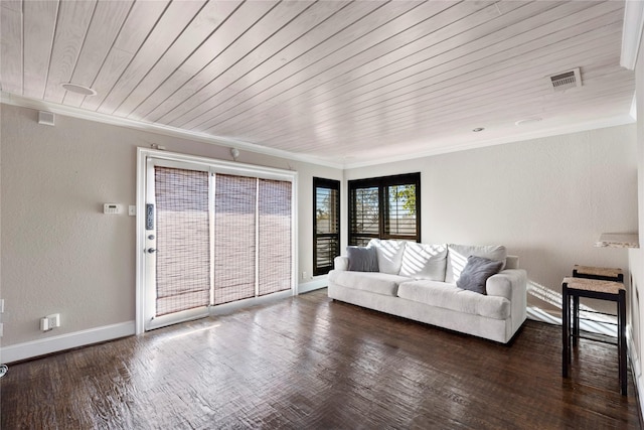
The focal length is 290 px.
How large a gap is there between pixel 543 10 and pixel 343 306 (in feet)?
13.0

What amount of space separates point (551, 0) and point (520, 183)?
9.59ft

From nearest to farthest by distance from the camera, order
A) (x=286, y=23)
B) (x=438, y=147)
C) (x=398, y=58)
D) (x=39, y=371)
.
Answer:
(x=286, y=23)
(x=398, y=58)
(x=39, y=371)
(x=438, y=147)

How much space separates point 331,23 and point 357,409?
2485 millimetres

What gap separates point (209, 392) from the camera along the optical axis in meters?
2.26

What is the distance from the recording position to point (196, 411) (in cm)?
204

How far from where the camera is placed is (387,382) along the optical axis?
2.39m

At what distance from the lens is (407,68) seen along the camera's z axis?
2.20m

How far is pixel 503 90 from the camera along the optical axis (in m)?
2.55

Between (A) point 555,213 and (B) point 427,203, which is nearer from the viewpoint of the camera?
(A) point 555,213

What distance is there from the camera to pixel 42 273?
288 cm

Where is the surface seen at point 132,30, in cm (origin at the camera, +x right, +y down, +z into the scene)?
(-112, -109, 174)

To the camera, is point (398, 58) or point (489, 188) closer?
point (398, 58)

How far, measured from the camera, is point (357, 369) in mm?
2602

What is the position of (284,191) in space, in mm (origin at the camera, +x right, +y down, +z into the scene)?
(-649, -398, 5047)

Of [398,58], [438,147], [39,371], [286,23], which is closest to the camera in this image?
[286,23]

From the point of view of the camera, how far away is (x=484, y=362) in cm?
273

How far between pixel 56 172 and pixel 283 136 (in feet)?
8.17

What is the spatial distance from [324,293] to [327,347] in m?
2.25

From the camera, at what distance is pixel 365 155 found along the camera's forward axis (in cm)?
531

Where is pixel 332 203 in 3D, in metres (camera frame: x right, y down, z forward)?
(0.22, -0.23, 5.97)

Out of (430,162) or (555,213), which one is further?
(430,162)

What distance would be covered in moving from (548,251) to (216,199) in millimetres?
4429
